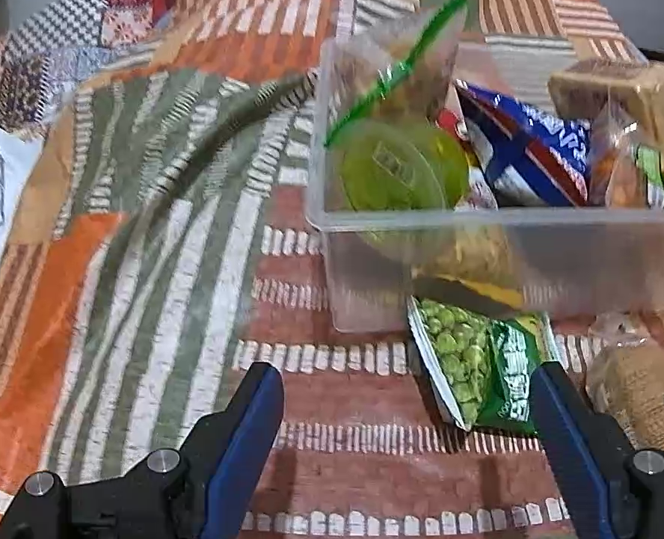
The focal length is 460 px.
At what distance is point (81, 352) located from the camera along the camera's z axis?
21.6 cm

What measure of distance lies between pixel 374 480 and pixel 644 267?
0.480 feet

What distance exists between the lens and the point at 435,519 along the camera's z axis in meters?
0.14

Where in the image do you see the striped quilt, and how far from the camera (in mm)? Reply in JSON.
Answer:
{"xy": [348, 478], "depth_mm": 154}

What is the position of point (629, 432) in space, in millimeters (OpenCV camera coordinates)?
(106, 62, 134)

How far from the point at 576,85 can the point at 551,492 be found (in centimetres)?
20.1

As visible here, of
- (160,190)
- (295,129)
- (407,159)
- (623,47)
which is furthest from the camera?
(623,47)

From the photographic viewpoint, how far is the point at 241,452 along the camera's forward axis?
3.43 inches

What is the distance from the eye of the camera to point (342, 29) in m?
0.45

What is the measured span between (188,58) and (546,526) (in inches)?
18.62

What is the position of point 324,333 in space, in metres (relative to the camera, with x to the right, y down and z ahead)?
(-0.004, 0.029, 0.206)

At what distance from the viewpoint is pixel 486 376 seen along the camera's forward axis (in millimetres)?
159

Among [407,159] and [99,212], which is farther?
[99,212]

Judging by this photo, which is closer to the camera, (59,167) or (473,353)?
(473,353)

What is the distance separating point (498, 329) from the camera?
17.8 centimetres

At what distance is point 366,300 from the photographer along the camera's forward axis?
0.18 metres

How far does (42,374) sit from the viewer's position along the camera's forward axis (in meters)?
0.20

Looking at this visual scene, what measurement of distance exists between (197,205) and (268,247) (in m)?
0.06
